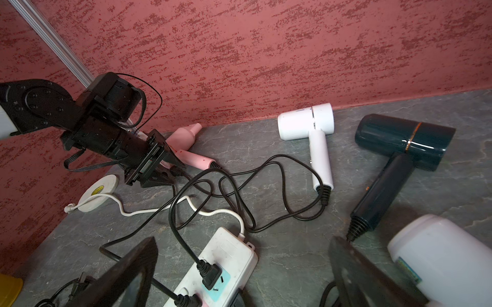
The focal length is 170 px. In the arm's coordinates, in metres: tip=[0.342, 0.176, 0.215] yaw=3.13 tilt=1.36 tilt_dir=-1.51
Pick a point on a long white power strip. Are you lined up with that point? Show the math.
Long white power strip: pixel (228, 252)
Spot straight below the gripper: below the image
Gap right in the image ≈ -0.084 m
Gap up in the image ≈ 0.072 m
Image right, in the arm's axes = (cos(yaw), sin(yaw)) = (cos(3.13), sin(3.13)) = (-1.000, 0.012)
Image up, in the arm's axes = (-sin(yaw), cos(yaw)) = (-0.012, -1.000)
Move = gap right * image right + gap up * image up = -0.084 * (-1.000, 0.012) + 0.072 * (-0.012, -1.000) = (0.083, -0.073) m
New position = tip + move = (0.342, 0.176) + (0.083, -0.073) = (0.425, 0.103) m
Length of the move = sqrt(0.083^2 + (-0.073)^2) = 0.111 m
Lined up (within 0.02 m)? 0.111 >= 0.02, so no
